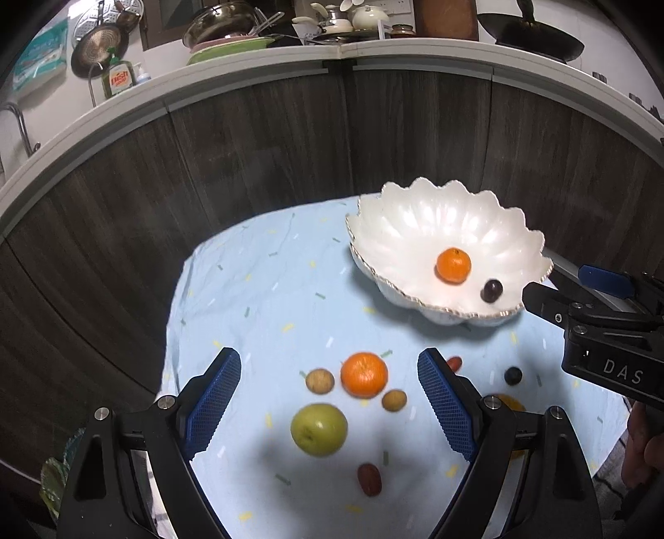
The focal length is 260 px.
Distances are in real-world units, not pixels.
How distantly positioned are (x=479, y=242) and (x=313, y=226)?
283 millimetres

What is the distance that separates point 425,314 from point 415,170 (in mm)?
460

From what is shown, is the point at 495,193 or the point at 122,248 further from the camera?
the point at 495,193

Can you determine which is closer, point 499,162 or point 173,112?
point 173,112

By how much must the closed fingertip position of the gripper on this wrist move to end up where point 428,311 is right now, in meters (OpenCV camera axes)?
(0.094, -0.006, 0.097)

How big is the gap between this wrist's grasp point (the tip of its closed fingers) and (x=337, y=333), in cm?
15.8

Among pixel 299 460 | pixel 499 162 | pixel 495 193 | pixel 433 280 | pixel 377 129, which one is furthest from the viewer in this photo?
pixel 377 129

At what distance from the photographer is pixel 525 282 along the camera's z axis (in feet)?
0.854

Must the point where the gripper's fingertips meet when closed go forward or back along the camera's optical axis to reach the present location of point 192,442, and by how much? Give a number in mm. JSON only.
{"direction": "back", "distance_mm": 70}

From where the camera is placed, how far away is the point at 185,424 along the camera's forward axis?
0.061 m

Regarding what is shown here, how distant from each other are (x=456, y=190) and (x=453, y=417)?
1.322ft

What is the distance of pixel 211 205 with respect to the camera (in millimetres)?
474

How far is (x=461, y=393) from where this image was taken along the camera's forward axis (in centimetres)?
7.5

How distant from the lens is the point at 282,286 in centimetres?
34.7

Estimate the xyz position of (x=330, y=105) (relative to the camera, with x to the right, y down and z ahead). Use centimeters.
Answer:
(0.4, -45.1, 54.3)

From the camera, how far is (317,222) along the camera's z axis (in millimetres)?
445

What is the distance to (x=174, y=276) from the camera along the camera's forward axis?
1.578 ft

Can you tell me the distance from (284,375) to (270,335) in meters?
0.056

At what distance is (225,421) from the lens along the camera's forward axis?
0.718 ft

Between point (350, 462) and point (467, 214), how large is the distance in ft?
1.294

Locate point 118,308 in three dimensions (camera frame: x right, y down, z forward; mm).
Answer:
(-443, 58, 401)

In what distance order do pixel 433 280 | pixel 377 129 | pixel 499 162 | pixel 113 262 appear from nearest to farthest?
pixel 433 280 → pixel 113 262 → pixel 499 162 → pixel 377 129

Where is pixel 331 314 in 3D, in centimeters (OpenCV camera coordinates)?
(0.3, 4.1, 30.6)

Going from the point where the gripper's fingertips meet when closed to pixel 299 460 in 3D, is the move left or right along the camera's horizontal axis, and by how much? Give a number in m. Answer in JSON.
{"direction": "left", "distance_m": 0.027}

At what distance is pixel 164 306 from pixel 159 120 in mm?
393

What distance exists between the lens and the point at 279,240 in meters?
0.421

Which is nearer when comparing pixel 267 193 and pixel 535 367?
pixel 535 367
